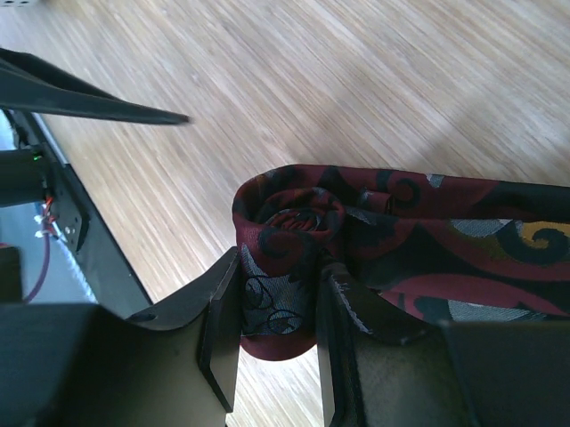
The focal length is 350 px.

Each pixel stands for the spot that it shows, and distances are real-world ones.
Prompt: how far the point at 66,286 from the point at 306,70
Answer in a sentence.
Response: The vector from the point at 66,286 to the point at 306,70 has a length of 46.5 centimetres.

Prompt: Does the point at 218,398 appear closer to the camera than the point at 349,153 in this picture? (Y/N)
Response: Y

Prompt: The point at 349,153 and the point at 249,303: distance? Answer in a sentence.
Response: From the point at 349,153 to the point at 249,303 it is 8.1 centimetres.

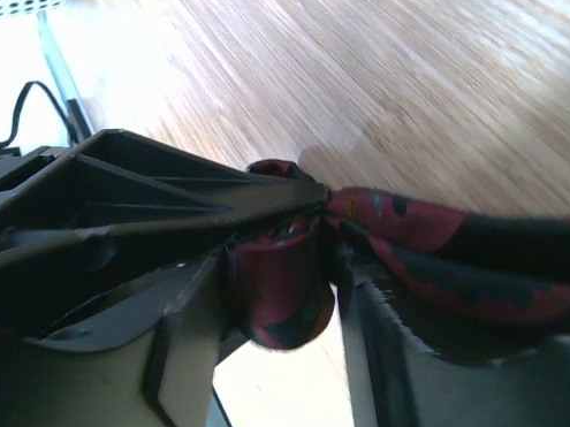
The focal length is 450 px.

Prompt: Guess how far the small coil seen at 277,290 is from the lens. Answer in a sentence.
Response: From the viewpoint of this photo, the small coil seen at 277,290 is 12.9 centimetres away.

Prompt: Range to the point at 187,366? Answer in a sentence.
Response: The point at 187,366 lies at roughly 9.5 centimetres from the camera.

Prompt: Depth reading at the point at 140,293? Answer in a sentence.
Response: The range from the camera to the point at 140,293 is 9.7 centimetres.

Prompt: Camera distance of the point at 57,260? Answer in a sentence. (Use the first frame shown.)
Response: The camera sees the point at 57,260 at a depth of 46.7 centimetres.

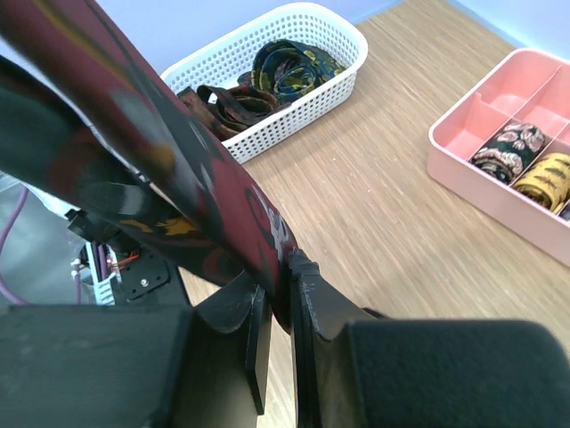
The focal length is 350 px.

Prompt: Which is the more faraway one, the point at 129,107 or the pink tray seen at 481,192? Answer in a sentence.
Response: In terms of distance to the camera, between the point at 129,107 and the pink tray seen at 481,192 the larger belongs to the pink tray seen at 481,192.

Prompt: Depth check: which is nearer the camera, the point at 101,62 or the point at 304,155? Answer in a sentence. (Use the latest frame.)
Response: Of the two, the point at 101,62 and the point at 304,155, the one nearest the camera is the point at 101,62.

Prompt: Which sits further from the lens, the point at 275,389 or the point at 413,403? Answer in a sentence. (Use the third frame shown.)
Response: For the point at 413,403 versus the point at 275,389, the deeper object is the point at 275,389.

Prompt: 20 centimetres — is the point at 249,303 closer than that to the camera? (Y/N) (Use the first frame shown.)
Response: Y

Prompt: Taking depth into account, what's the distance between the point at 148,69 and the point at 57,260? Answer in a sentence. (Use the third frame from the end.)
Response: The real-world distance between the point at 148,69 and the point at 57,260 is approximately 35.0 centimetres.

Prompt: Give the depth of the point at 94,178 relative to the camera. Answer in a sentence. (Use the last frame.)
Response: The point at 94,178 is at a depth of 7.8 centimetres.

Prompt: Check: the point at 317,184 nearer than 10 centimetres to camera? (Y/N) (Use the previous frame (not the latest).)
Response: N

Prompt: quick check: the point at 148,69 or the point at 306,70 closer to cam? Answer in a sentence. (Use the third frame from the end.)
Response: Between the point at 148,69 and the point at 306,70, the one closer to the camera is the point at 306,70.

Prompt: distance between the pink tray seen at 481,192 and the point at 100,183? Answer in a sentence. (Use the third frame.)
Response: The segment joining the pink tray seen at 481,192 and the point at 100,183 has a length of 47.9 centimetres.

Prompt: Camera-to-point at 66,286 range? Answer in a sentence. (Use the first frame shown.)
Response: Along the camera's viewing axis, the point at 66,286 is 46.8 centimetres out.

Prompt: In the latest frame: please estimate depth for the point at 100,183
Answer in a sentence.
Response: The point at 100,183 sits 7.9 centimetres from the camera.

